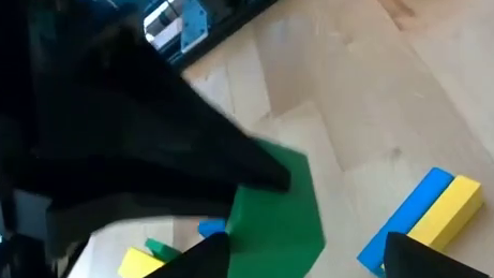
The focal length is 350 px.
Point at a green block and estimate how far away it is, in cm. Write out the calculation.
Pixel: (274, 231)
Endpoints: (231, 208), (323, 235)
Span in the image = sqrt((323 - 231)^2 + (235 - 208)^2) = 96 px
Physical span: about 3.0 cm
Distance = focal length * physical span / span in the image = 350 * 3.0 / 96 = 10.9 cm
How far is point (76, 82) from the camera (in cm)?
8.6
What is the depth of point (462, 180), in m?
0.200
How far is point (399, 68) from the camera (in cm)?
29.4
